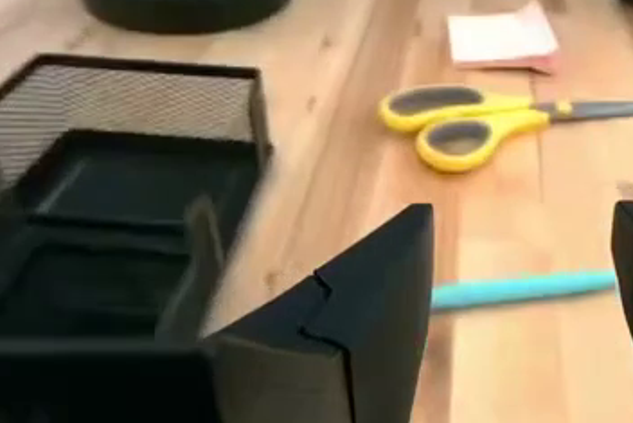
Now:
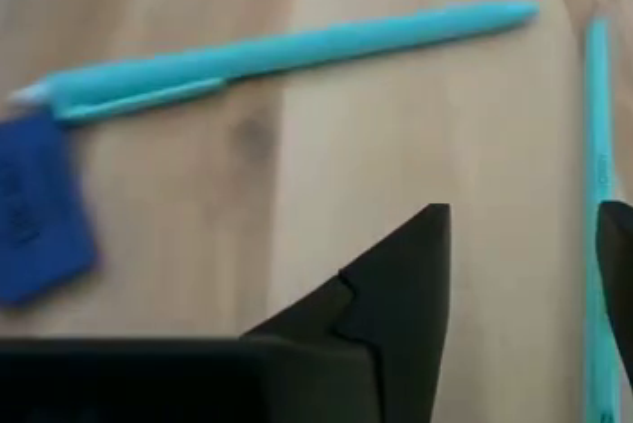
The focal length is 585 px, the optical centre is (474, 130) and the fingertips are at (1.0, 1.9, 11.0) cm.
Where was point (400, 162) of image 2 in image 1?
[527, 380]
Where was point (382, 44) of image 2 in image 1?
[517, 295]
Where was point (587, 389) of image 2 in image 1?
out of view
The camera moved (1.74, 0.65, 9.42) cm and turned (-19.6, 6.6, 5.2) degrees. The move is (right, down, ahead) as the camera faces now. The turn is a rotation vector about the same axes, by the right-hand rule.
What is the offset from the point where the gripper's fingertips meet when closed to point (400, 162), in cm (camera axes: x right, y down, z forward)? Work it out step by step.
Match in image 1: (527, 380)
Lens distortion: small
Without the rotation = (527, 380) rotated by (19.6, -6.6, -5.2) degrees = (469, 163)
Disparity in x = 469 - 400 = 69 px
Pixels from centre = 469 - 474 = -5 px
Depth = (focal length * move right - pixels from centre * move ahead) / disparity = (585 * 1.74 - (-5) * 9.42) / 69 = (1017.9 - (-47.1)) / 69 = 1065 / 69 = 15.4 cm
Right of the camera = (x - centre x) * depth / focal length = (400 - 474) * 15.4 / 585 = -1.9 cm
Down from the camera = (y - centre y) * depth / focal length = (162 - 130) * 15.4 / 585 = 0.8 cm
From the fingertips = (right, down, depth) - fingertips = (-1.9, 0.8, 15.4) - (1.0, 1.9, 11.0) = (-2.9, -1.1, 4.4) cm
Between the fingers? no
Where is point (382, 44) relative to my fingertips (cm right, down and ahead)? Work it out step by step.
Match in image 1: (517, 295)
Lens distortion: small
Without the rotation = (517, 295) rotated by (19.6, -6.6, -5.2) degrees = (454, 89)
Disparity in x = 454 - 382 = 72 px
Pixels from centre = 454 - 474 = -20 px
Depth = (focal length * move right - pixels from centre * move ahead) / disparity = (585 * 1.74 - (-20) * 9.42) / 72 = (1017.9 - (-188.4)) / 72 = 1206.3 / 72 = 16.8 cm
Right of the camera = (x - centre x) * depth / focal length = (382 - 474) * 16.8 / 585 = -2.6 cm
Down from the camera = (y - centre y) * depth / focal length = (44 - 130) * 16.8 / 585 = -2.5 cm
From the fingertips = (right, down, depth) - fingertips = (-2.6, -2.5, 16.8) - (1.0, 1.9, 11.0) = (-3.6, -4.4, 5.8) cm
Between the fingers? no
